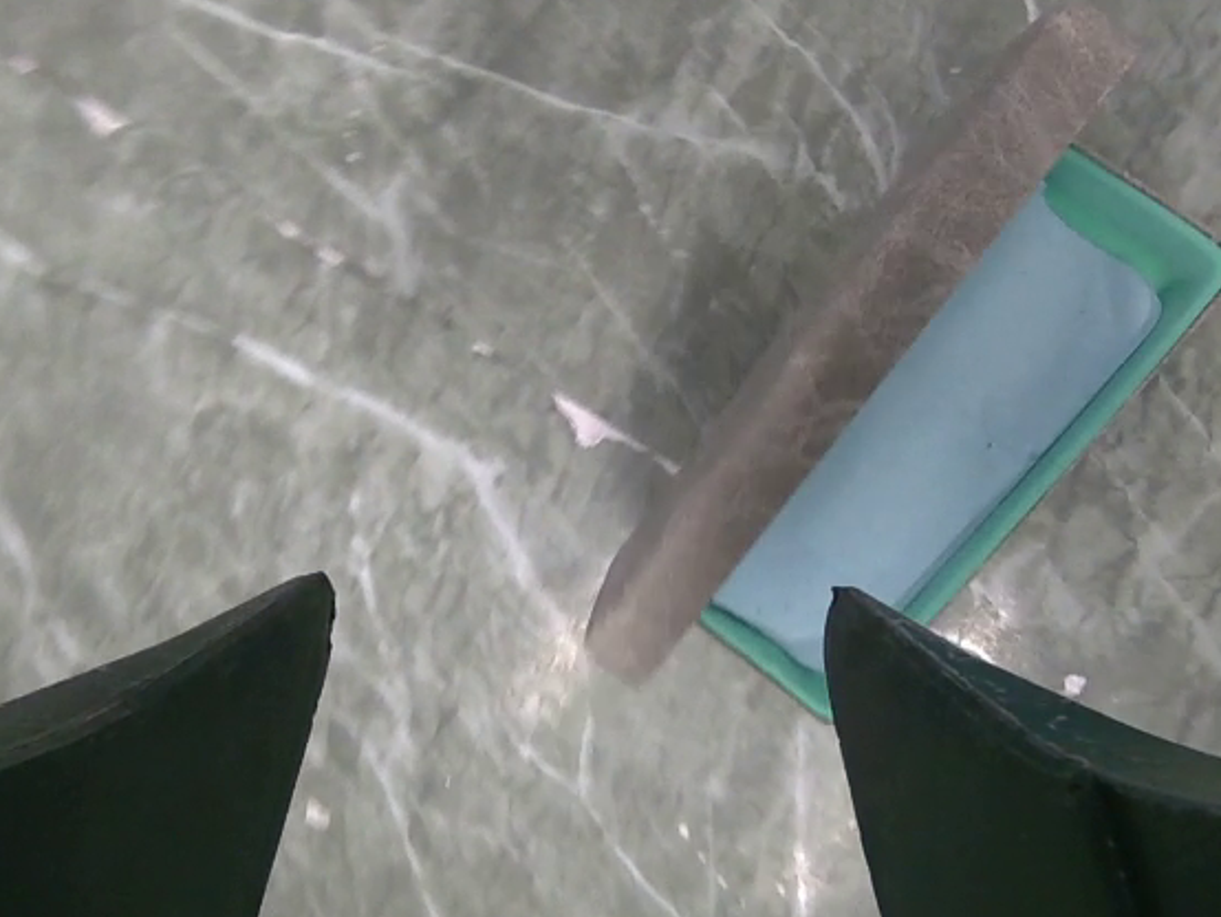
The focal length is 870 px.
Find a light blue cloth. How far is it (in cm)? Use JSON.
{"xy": [1050, 314], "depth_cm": 22.8}
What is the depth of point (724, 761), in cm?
27.6
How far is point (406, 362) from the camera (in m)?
0.28
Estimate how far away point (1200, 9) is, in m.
0.21
